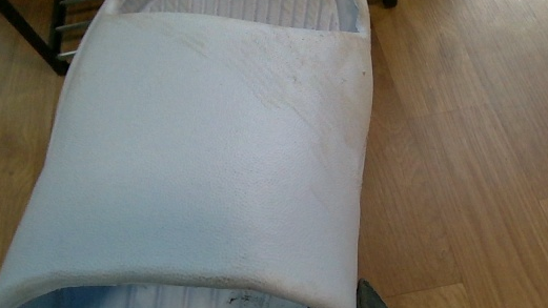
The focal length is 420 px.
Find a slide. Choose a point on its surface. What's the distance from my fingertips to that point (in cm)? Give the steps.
Where the fingertips would meet: at (344, 293), depth ~ 10.0 cm
Slide: at (207, 141), depth ~ 8.4 cm
Ahead = object depth - fingertip depth = 8.4 - 10.0 = -1.6 cm
Right of the fingertips ~ -2.9 cm
Down from the fingertips ~ -3.4 cm
Straight-line distance = sqrt(ahead**2 + right**2 + down**2) = sqrt((-1.6)**2 + (-2.9)**2 + (-3.4)**2) = 4.7 cm
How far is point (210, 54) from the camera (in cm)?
9.4
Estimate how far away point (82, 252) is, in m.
0.073
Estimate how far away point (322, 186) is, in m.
0.087
